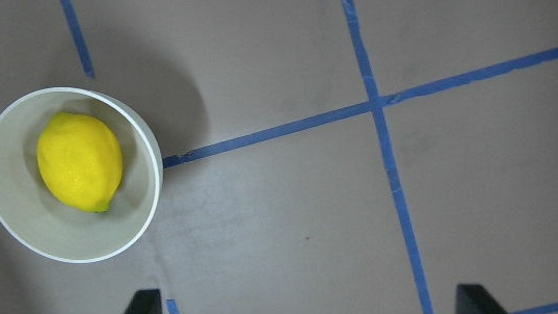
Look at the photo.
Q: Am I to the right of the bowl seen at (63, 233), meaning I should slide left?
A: Yes.
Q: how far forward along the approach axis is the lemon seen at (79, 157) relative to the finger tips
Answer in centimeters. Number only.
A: 24.4
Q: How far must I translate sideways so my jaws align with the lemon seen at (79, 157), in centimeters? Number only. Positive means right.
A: -17.2
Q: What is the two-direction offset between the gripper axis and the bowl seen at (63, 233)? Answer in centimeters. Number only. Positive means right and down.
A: -19.8, 7.1
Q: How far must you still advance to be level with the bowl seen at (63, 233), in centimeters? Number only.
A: 26.6
